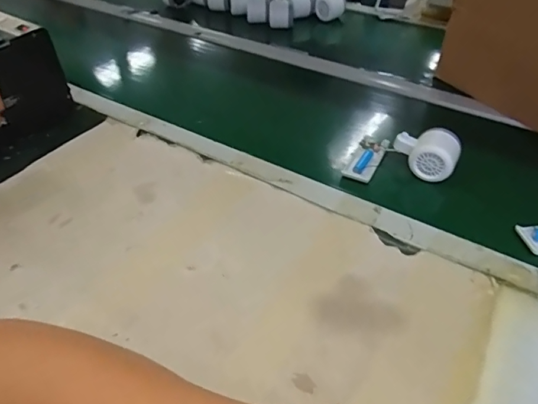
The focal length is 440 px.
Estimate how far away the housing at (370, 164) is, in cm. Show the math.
Endpoints: (384, 139), (360, 182)
Physical size ≈ 7.2 cm
Size in pixels = sqrt((384 - 360)^2 + (182 - 139)^2) = 49 px
Distance from the camera = focal length * physical size / size in pixels = 440 * 7.2 / 49 = 64.7 cm
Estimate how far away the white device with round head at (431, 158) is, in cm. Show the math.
Endpoints: (393, 147), (461, 147)
Physical size ≈ 9.4 cm
Size in pixels = 461 - 393 = 68 px
Distance from the camera = focal length * physical size / size in pixels = 440 * 9.4 / 68 = 60.8 cm
